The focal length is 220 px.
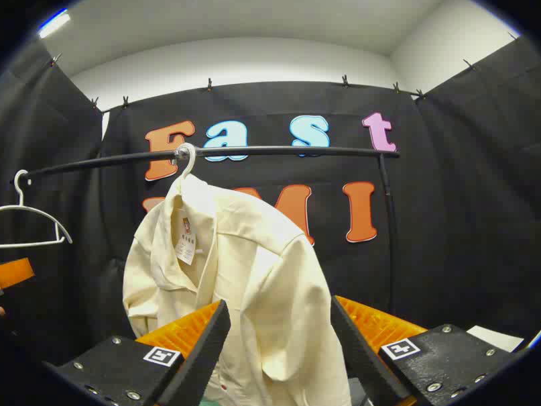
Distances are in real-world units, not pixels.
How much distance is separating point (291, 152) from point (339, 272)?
735 millimetres

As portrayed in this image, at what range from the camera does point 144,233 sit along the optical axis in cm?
36.9

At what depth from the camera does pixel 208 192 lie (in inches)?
11.68

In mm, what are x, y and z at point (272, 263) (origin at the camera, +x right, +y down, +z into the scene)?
(2, 73, 221)

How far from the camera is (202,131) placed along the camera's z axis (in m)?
1.044

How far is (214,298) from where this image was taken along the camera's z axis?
258mm

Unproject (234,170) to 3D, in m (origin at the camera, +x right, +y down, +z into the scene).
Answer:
(-0.171, -0.172, 0.990)

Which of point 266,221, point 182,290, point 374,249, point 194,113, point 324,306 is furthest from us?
point 194,113

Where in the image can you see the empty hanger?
[21, 222]

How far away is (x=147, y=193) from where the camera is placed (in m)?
0.988

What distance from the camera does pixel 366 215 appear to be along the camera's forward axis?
36.39 inches

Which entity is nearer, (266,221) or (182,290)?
(266,221)

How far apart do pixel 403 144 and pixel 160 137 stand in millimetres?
1379

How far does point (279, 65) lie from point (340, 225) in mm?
1506

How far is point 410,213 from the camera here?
3.072 feet

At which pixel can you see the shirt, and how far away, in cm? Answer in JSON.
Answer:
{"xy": [252, 270], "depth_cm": 23.3}

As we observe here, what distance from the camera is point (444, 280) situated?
84.6 centimetres

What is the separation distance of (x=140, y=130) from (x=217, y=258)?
118.2cm

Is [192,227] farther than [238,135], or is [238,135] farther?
[238,135]

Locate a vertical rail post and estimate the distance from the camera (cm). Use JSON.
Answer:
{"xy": [391, 223], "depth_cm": 40.3}
